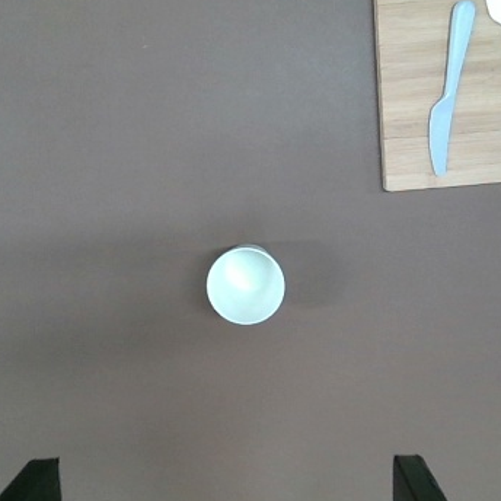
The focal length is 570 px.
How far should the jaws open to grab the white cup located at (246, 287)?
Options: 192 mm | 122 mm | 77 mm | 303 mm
77 mm

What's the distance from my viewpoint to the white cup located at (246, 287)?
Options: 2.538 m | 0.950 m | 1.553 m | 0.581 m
0.581 m

